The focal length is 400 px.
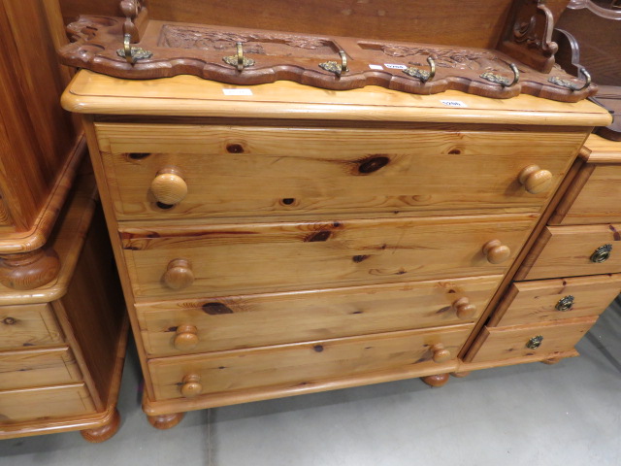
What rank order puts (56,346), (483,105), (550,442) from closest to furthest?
1. (483,105)
2. (56,346)
3. (550,442)

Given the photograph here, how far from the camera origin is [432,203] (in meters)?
0.81

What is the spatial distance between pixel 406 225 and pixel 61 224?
0.76 m

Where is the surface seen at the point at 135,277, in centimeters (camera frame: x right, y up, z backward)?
(-34, -8, -77)

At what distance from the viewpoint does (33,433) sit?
1006mm

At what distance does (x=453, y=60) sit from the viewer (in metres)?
0.90

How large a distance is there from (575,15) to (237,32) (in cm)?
89

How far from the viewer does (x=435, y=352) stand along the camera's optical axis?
1.16m

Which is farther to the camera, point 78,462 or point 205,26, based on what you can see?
point 78,462

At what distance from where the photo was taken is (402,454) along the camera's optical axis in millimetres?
1179

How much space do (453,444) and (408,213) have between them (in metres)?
0.83

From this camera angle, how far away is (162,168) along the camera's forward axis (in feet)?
2.08

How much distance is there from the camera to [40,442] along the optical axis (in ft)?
3.59

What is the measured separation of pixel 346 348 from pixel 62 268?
701 mm

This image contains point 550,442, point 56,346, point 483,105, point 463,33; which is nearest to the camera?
point 483,105

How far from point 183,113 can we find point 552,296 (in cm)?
110

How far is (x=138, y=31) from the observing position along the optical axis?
69 centimetres

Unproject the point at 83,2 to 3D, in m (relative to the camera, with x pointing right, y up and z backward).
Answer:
(-0.49, 0.49, -0.86)

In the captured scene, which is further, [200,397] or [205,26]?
[200,397]

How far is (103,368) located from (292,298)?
1.88ft

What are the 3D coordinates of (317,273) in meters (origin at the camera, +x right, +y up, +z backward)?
(0.02, -0.09, -0.87)

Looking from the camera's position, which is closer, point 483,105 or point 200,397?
point 483,105

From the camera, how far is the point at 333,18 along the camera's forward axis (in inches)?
37.5
